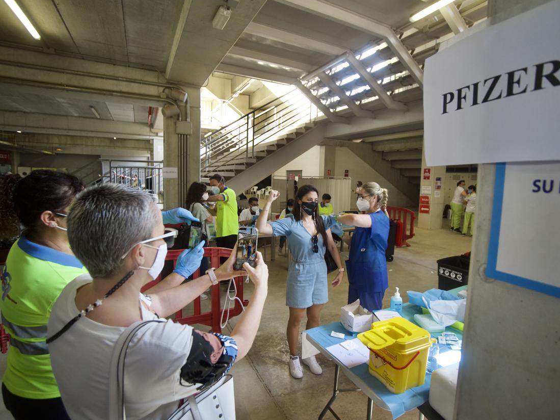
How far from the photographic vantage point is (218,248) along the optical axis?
3225 mm

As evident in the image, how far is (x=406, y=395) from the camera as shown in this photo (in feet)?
4.58

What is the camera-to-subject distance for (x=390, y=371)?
1413 mm

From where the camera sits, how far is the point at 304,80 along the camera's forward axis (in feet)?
23.4

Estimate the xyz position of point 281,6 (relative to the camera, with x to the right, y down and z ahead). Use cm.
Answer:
(2, -329, 459)

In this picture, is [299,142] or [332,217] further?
[299,142]

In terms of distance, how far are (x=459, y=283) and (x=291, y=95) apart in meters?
13.0

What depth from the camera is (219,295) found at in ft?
9.70

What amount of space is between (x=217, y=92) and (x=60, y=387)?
1609cm

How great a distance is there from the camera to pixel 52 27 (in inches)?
167

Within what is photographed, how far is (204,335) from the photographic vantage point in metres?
0.90

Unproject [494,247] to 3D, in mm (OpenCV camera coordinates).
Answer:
(533, 94, 681)

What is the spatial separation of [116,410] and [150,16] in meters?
4.59

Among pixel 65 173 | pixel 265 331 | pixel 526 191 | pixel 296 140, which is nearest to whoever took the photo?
pixel 526 191

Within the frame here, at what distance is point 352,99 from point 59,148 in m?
13.7

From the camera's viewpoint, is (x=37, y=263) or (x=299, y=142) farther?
(x=299, y=142)

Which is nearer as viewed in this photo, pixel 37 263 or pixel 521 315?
pixel 521 315

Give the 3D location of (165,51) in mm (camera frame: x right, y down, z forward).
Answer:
(-1963, -2720, 4939)

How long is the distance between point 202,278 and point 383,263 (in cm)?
192

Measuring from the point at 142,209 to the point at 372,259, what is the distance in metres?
2.29

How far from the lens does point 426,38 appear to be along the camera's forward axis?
5134 mm

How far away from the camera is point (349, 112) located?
7.78m

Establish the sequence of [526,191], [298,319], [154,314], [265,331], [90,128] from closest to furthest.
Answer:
[526,191] < [154,314] < [298,319] < [265,331] < [90,128]
